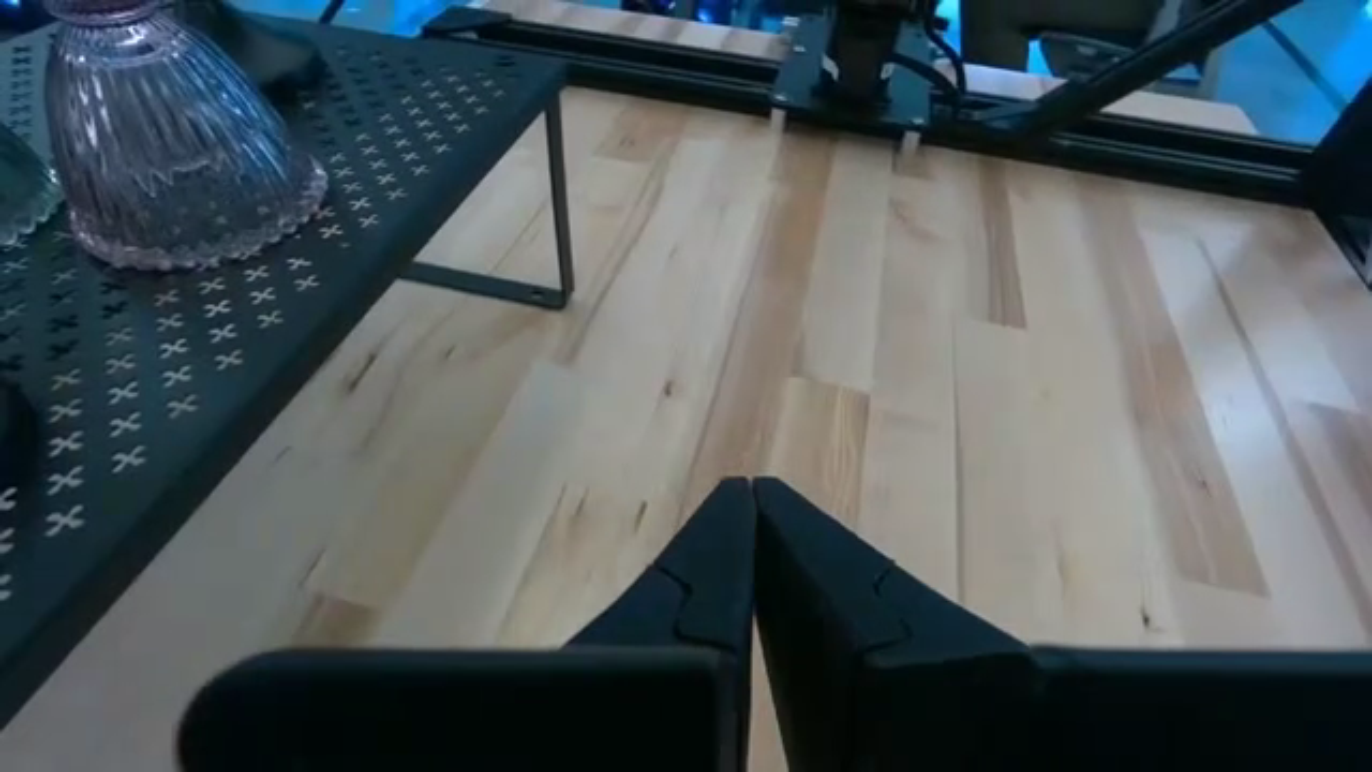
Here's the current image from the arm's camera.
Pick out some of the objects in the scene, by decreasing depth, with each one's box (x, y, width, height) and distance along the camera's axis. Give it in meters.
1. clear ribbed glass vase: [45, 0, 281, 270]; 0.185 m
2. black perforated metal shelf: [0, 21, 564, 702]; 0.167 m

